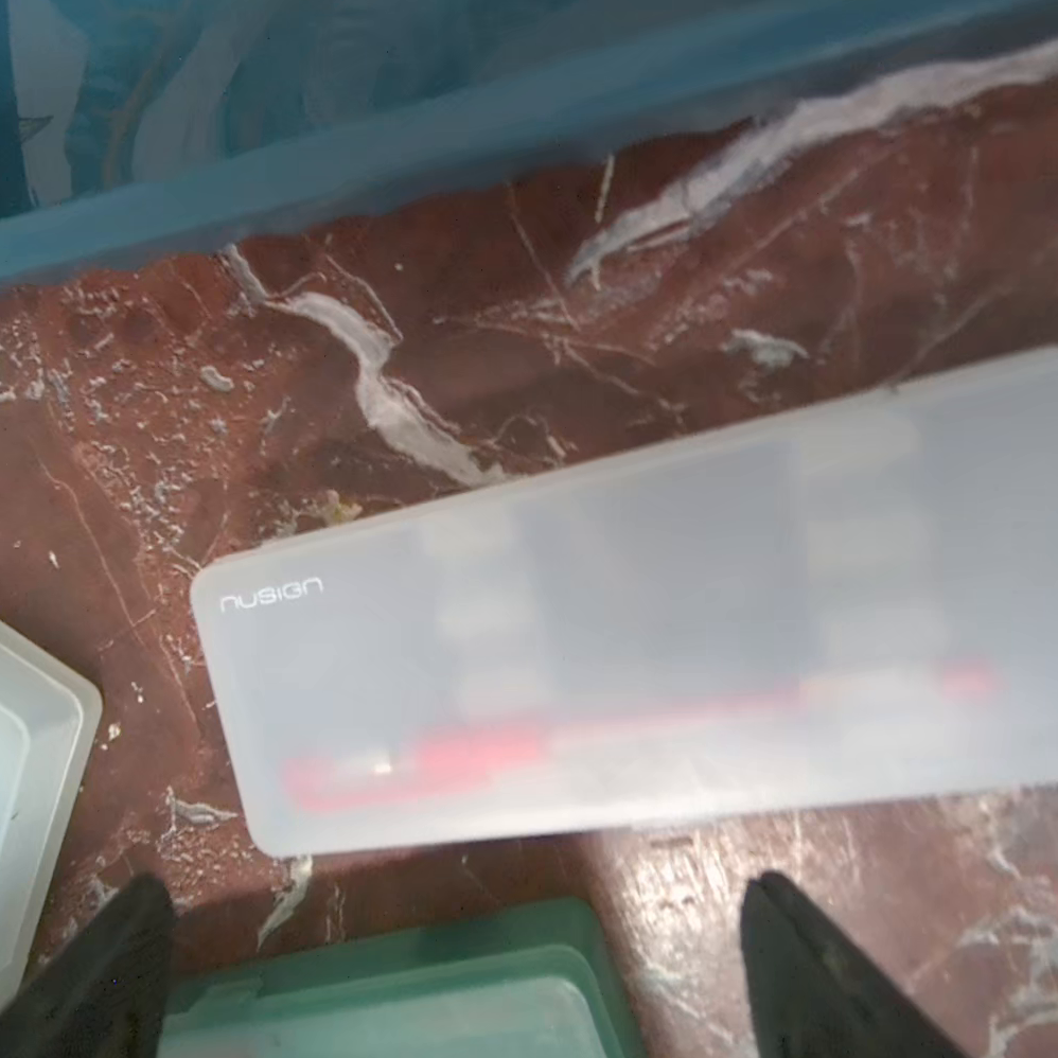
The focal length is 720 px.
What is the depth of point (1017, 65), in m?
0.135
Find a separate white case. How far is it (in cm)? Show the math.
Location: (931, 584)
Opposite edges: (701, 436), (767, 809)
Size in the image = √((767 − 701)² + (809 − 436)²) = 379 px
Real size ≈ 7.1 cm
Distance = focal length × real size / size in the image = 720 × 7.1 / 379 = 13.5 cm
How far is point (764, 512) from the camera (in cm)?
13.9
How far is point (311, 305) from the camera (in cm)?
18.1
